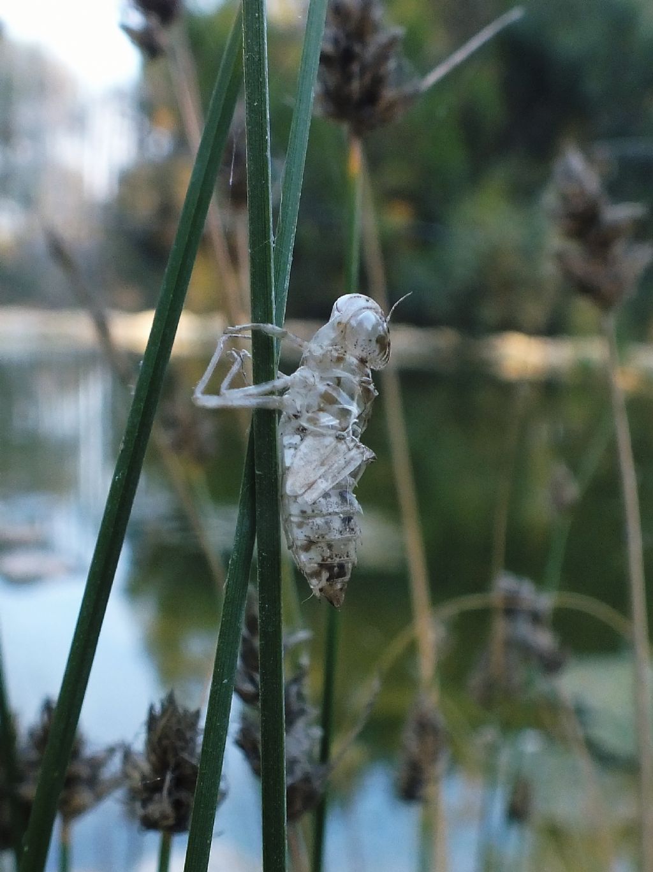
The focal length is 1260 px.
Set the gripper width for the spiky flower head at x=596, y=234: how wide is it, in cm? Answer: 1.5 cm.
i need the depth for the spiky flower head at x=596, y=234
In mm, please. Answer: 202 mm.
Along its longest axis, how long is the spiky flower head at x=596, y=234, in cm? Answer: 2.6 cm.
